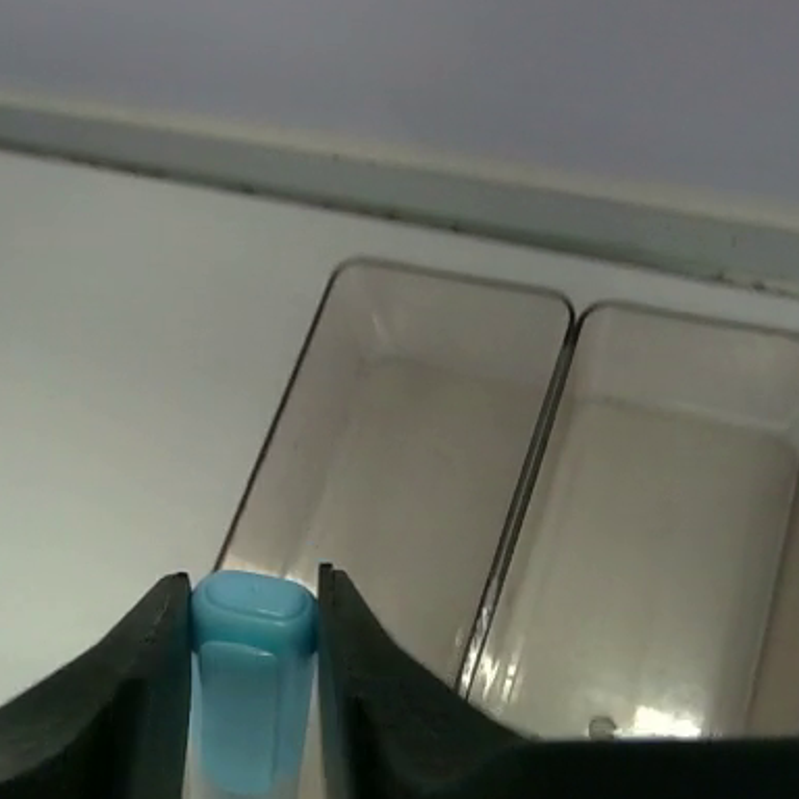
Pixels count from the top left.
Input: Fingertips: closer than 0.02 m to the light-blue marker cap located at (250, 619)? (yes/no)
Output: yes
